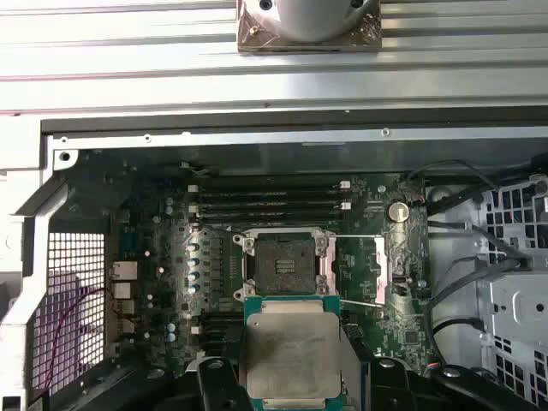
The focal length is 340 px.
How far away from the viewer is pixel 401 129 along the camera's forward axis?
0.195 metres

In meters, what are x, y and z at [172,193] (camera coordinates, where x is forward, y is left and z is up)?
(0.345, 0.101, 0.016)

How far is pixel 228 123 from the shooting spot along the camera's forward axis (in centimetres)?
19.6

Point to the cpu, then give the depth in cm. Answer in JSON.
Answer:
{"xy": [290, 343], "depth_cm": 15.6}

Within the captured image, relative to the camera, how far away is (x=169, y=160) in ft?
0.937

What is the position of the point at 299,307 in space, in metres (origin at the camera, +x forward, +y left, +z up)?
(0.162, -0.013, -0.047)

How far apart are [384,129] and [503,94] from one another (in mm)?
260

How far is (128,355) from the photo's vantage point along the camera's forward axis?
32.1 centimetres

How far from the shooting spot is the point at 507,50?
1.202ft

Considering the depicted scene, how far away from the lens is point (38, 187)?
0.655 ft

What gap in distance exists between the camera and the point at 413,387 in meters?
0.103

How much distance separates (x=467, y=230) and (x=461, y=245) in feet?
0.055

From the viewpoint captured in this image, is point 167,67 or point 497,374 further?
point 167,67

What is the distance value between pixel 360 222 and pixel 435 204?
0.271 ft

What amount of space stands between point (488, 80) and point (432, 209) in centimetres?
15.8

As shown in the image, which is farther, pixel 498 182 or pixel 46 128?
pixel 498 182

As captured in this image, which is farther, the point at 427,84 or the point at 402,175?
the point at 427,84

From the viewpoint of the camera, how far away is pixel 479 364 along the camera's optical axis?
341 mm
